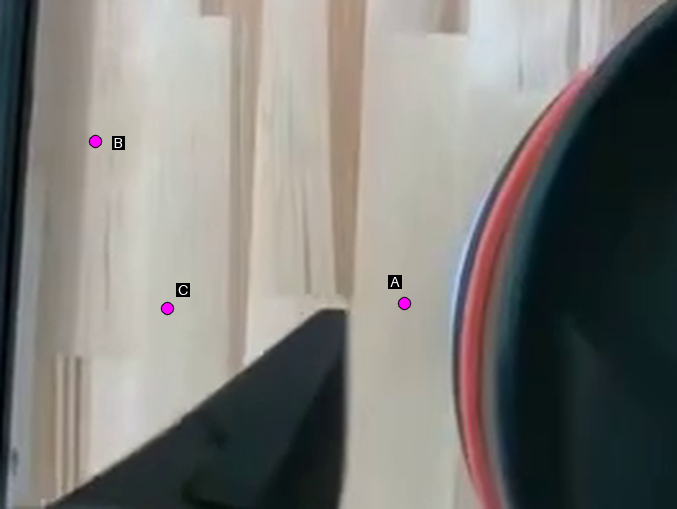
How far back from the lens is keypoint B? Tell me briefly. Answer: 14.1 inches from the camera.
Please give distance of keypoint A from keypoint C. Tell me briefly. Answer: The distance is about 3.9 inches.
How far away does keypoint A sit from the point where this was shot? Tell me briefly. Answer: About 13.6 inches from the camera.
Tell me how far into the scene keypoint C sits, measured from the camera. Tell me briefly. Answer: It's roughly 13.9 inches from the lens.
